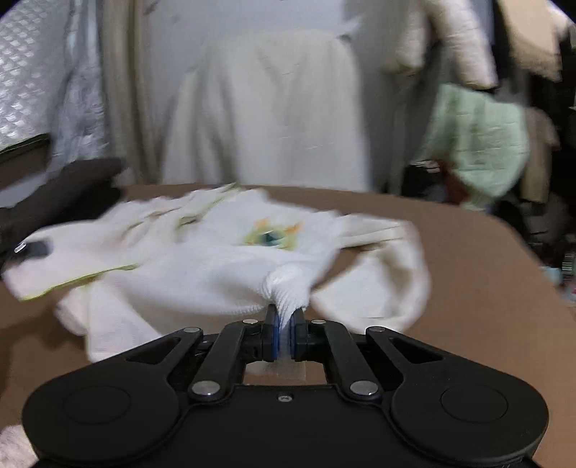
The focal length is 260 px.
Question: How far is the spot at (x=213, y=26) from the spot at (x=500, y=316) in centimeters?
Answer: 157.8

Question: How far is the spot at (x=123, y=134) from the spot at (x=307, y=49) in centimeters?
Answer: 100.3

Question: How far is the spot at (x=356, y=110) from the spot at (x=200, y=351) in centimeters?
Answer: 93.8

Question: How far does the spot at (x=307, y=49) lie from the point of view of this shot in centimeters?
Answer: 74.9

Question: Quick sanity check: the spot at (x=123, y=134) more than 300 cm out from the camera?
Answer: Nope

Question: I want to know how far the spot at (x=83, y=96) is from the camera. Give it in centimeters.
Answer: 90.0

